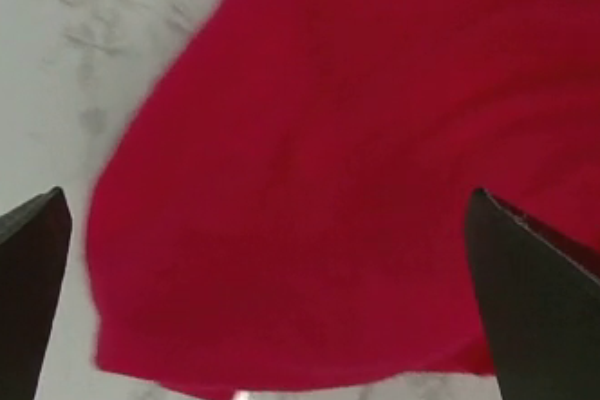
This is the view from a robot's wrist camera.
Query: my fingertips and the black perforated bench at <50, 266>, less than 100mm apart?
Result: The camera can't see the black perforated bench from here.
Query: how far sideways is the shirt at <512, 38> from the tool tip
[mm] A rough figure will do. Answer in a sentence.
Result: It comes to 100mm to the right.
